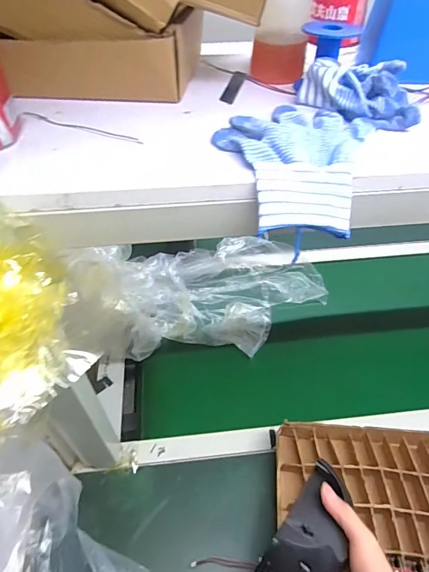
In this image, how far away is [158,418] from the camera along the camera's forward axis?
2.490 ft

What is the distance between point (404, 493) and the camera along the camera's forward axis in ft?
1.875

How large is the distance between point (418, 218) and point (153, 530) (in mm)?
577

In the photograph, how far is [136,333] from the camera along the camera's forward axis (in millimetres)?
829

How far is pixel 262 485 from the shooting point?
2.014 feet

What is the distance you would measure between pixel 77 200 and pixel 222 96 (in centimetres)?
23.1

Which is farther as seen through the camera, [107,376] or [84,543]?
[107,376]

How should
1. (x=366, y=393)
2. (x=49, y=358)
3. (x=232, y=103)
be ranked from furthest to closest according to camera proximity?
(x=366, y=393) > (x=232, y=103) > (x=49, y=358)

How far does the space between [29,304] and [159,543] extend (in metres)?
0.503

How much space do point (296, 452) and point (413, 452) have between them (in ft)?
0.608

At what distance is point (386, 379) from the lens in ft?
3.007

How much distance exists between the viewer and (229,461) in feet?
2.086

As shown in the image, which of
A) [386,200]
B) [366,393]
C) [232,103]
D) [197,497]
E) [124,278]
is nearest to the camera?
[386,200]

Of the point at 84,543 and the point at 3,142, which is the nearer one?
the point at 3,142

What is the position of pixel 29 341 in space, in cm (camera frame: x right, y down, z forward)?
(-12.8, 3.8, 26.6)

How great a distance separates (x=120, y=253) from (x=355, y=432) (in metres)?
0.582

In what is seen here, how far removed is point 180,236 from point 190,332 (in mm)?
489

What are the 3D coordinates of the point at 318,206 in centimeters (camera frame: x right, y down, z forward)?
(8.4, -6.4, 31.0)

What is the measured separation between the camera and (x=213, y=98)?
0.433 m

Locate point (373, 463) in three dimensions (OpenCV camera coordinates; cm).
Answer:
(24.9, 27.8, 60.0)

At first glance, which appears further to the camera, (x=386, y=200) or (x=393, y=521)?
(x=393, y=521)

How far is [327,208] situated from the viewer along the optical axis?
31.0cm

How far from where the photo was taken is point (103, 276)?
2.420ft
